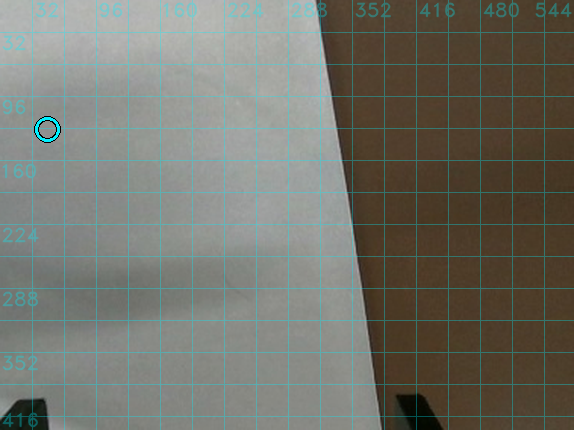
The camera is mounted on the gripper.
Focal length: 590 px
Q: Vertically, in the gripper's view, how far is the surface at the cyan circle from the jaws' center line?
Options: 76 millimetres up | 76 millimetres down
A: 76 millimetres up
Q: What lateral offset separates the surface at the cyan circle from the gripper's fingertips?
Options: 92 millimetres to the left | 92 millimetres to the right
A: 92 millimetres to the left
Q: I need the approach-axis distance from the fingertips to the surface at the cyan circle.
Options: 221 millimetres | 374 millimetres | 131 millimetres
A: 131 millimetres
